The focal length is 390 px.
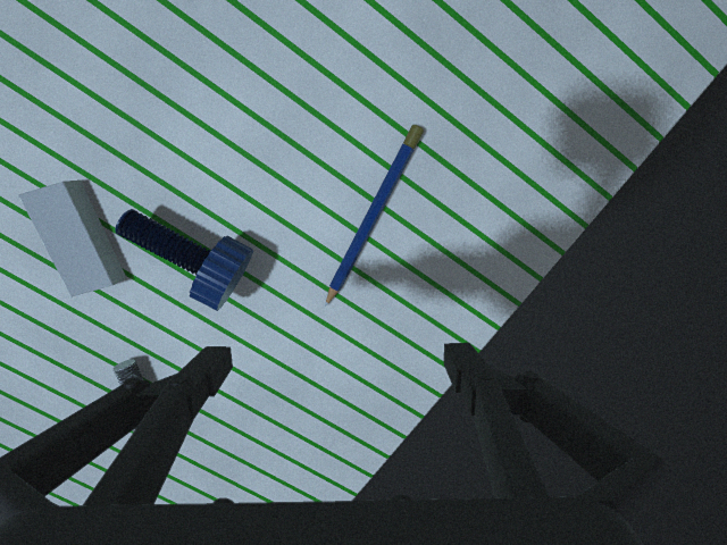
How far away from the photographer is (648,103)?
26.2 cm

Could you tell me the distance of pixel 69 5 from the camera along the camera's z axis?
0.239m

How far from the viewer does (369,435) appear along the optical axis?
332 millimetres

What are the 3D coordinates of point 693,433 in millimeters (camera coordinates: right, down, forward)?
(1173, 571, 1385)

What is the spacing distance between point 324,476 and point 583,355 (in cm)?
121.9

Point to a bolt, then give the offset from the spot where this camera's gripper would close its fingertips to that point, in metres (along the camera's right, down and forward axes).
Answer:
(191, 257), offset (-0.101, -0.044, 0.093)

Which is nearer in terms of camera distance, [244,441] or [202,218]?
[202,218]

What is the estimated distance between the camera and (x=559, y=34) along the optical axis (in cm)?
24.9

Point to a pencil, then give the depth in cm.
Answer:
[375,210], 27.0 cm

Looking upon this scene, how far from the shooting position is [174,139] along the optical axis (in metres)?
0.262

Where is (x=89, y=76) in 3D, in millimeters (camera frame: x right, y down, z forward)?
(-176, -126, 250)

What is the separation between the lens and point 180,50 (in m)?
0.247

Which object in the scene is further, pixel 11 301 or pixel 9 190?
pixel 11 301

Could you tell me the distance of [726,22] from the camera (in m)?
0.249

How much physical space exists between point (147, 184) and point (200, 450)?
0.222 meters

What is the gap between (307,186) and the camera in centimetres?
27.3

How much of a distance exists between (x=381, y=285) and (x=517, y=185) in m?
0.121

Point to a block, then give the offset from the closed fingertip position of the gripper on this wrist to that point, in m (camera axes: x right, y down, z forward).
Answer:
(73, 236), offset (-0.184, -0.058, 0.101)

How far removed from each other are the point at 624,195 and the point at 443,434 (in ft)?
3.131

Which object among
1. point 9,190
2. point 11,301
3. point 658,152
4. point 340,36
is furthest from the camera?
point 658,152
